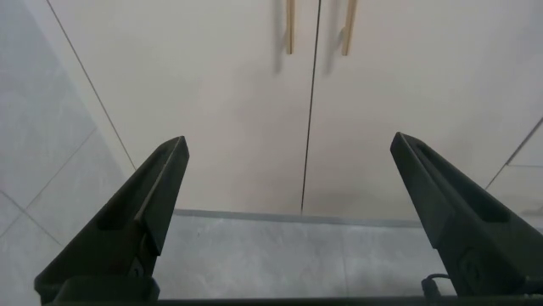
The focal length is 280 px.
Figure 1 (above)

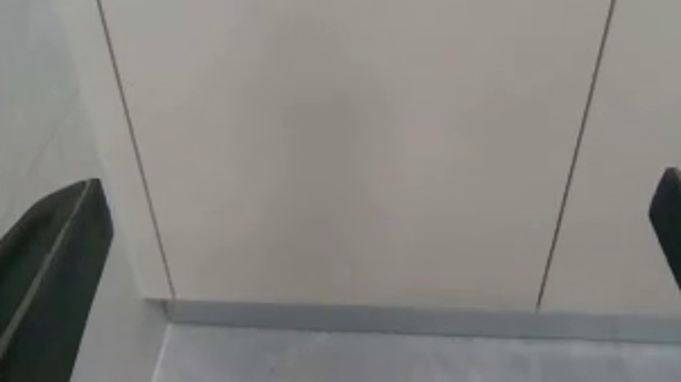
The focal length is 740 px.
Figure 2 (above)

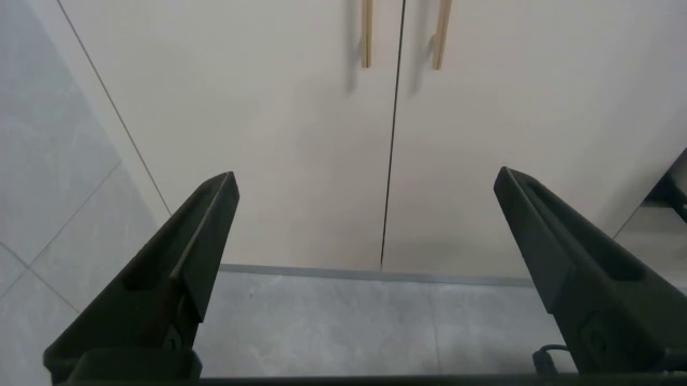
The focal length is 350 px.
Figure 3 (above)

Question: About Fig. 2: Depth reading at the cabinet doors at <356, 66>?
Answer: 0.590 m

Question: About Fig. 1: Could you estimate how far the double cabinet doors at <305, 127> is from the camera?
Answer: 0.506 m

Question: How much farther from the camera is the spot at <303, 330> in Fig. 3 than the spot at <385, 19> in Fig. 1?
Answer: 0.365 m

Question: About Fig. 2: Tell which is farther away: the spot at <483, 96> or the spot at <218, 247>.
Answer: The spot at <218, 247>

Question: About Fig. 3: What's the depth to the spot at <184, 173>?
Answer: 0.544 m

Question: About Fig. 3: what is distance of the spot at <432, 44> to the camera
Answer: 0.387 m

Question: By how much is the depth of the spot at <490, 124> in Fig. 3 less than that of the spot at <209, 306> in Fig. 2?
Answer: 0.414 m

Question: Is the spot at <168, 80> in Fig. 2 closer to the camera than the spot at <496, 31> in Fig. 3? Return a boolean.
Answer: False

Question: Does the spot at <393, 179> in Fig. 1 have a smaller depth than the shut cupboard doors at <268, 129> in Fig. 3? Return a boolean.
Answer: False

